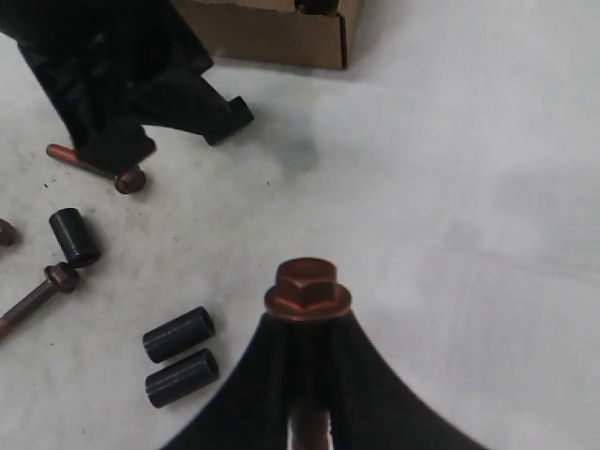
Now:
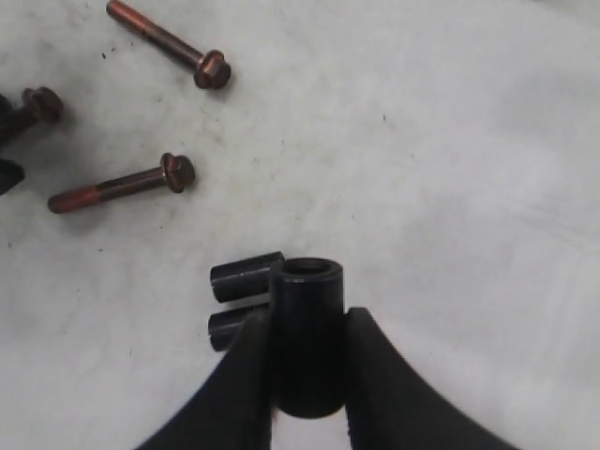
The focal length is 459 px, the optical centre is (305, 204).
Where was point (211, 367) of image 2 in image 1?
[156, 427]
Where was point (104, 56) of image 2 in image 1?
[46, 186]
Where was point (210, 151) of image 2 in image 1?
[137, 240]
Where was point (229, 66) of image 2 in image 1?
[143, 172]
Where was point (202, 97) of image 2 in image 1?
[127, 200]
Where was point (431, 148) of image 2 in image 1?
[310, 199]
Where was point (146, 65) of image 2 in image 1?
[81, 186]
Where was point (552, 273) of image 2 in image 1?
[424, 273]
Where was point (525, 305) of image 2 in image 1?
[410, 304]
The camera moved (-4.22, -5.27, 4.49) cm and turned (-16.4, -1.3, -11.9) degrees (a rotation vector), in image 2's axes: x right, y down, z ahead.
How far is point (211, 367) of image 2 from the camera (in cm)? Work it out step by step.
In image 1: (156, 427)
Lens distortion: small
With the camera's turn undone = (156, 427) rotated by (16.4, 1.3, 11.9) degrees = (153, 250)
Disparity in y = 250 − 367 = -117 px
Pixels from centre = 250 − 204 = 46 px
Depth = (focal length × move down − pixels from centre × move ahead) / disparity = (459 × (-5.27) − 46 × 4.49) / (-117) = (-2418.93 − 206.54) / (-117) = -2625.47 / (-117) = 22.4 cm
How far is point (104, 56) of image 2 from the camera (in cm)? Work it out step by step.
In image 1: (46, 186)
Lens distortion: small
With the camera's turn undone = (46, 186) rotated by (16.4, 1.3, 11.9) degrees = (65, -6)
Disparity in y = -6 − 56 = -62 px
Pixels from centre = -6 − 204 = -210 px
Depth = (focal length × move down − pixels from centre × move ahead) / disparity = (459 × (-5.27) − (-210) × 4.49) / (-62) = (-2418.93 − (-942.9)) / (-62) = -1476.03 / (-62) = 23.8 cm
